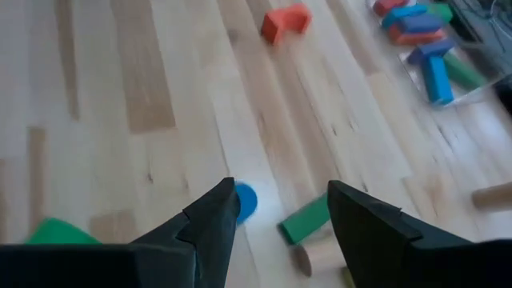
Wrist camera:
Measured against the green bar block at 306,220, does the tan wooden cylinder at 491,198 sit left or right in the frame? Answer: right
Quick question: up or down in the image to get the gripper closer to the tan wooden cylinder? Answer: down
